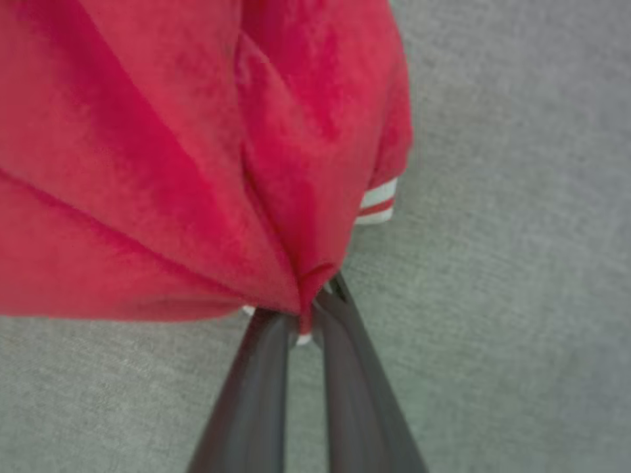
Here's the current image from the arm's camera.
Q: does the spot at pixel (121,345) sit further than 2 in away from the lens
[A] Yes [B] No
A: A
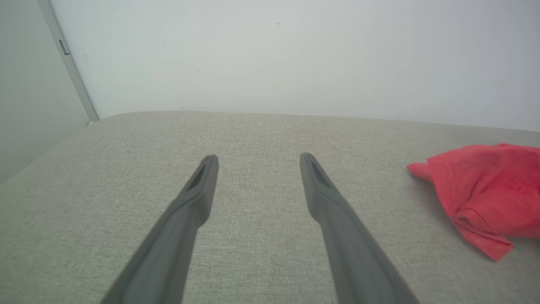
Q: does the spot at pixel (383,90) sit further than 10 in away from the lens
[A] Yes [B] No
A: A
